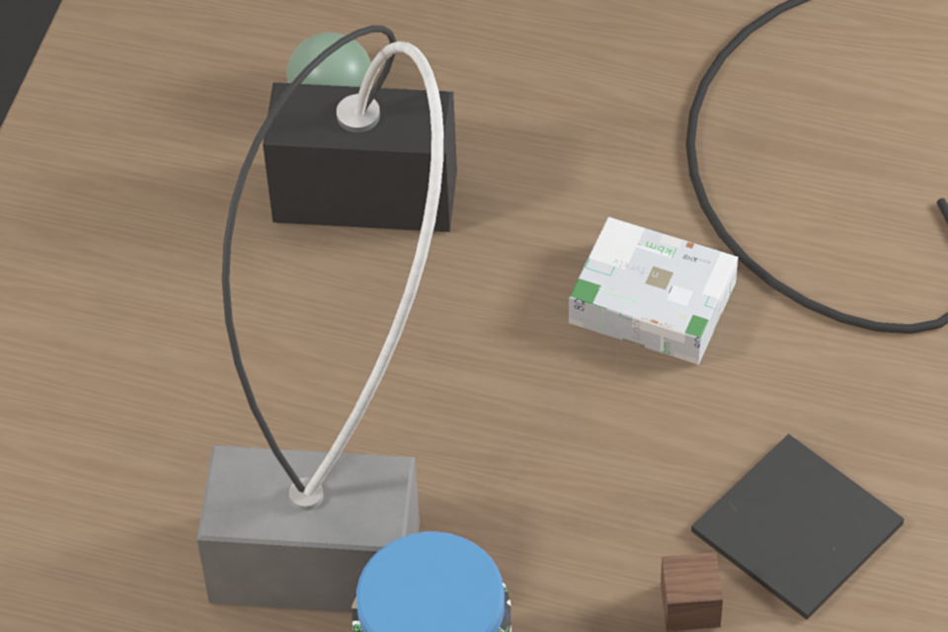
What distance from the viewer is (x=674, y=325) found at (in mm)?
1825

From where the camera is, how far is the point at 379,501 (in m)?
1.70

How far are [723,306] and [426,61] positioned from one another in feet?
1.06

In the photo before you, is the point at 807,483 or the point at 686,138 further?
the point at 686,138

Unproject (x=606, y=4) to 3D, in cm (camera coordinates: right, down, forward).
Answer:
(9.0, -21.2, 201.8)

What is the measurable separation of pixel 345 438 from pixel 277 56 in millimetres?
422

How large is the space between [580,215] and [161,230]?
10.64 inches

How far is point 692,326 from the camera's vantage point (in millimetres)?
1824

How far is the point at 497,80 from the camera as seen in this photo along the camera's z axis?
77.98 inches

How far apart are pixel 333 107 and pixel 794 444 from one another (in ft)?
1.17

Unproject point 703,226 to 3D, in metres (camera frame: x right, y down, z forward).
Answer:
(0.147, -0.057, 1.905)

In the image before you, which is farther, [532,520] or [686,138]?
[686,138]

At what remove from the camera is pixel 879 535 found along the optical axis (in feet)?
5.77

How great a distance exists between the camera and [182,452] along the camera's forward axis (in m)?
1.81

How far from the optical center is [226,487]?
5.604 ft

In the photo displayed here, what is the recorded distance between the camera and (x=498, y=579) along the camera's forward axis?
5.329 feet

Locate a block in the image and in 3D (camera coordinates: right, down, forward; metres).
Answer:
(691, 592), at (0.126, 0.159, 1.710)

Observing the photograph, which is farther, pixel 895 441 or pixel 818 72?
pixel 818 72
